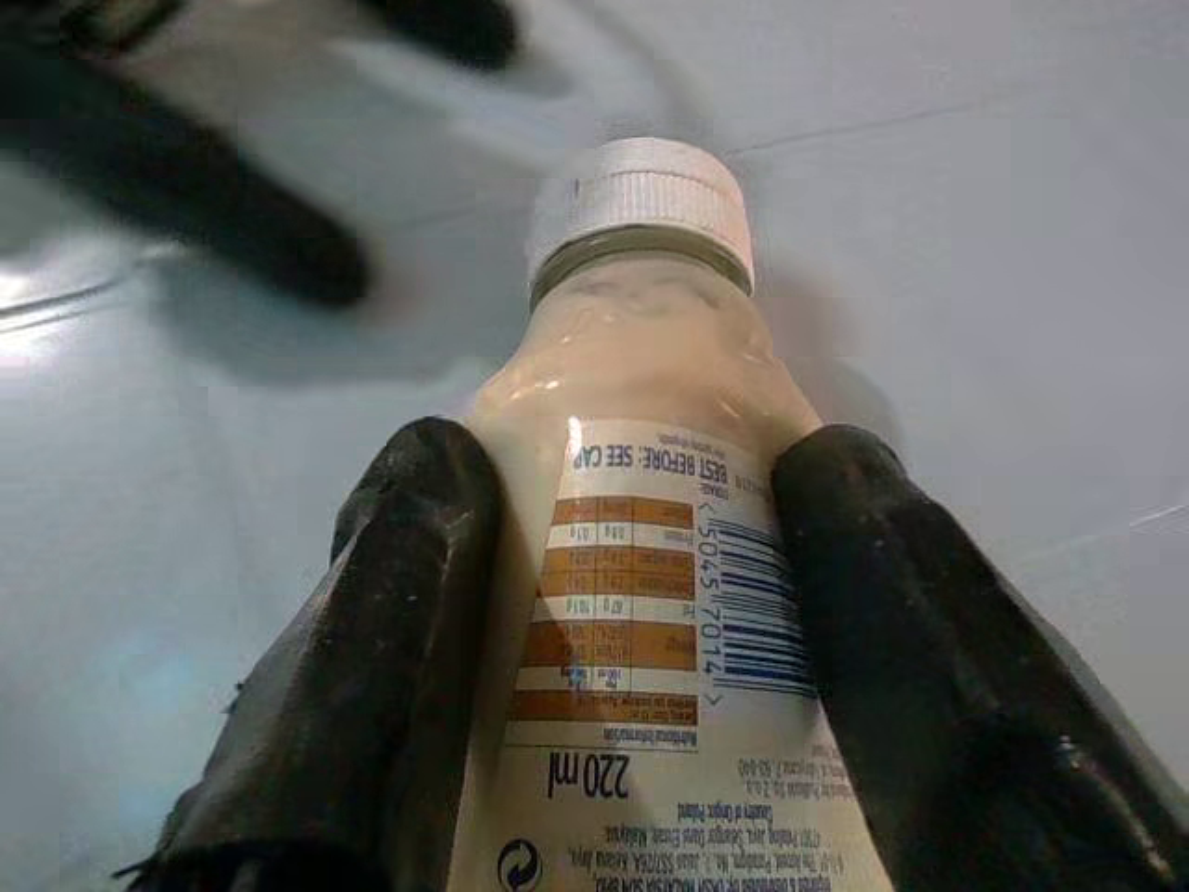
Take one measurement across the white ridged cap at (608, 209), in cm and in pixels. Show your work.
Actual size ≈ 3.4 cm
Edges: (535, 209), (744, 209)
Size in the image = 744 - 535 = 209 px
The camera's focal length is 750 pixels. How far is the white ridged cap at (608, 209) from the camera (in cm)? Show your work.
Depth = focal length × actual size / size in the image = 750 × 3.4 / 209 = 12.2 cm
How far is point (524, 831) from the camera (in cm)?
7.1
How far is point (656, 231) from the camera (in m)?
0.112
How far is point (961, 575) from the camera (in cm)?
6.5
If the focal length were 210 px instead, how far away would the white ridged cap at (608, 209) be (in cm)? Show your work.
Depth = focal length × actual size / size in the image = 210 × 3.4 / 209 = 3.4 cm
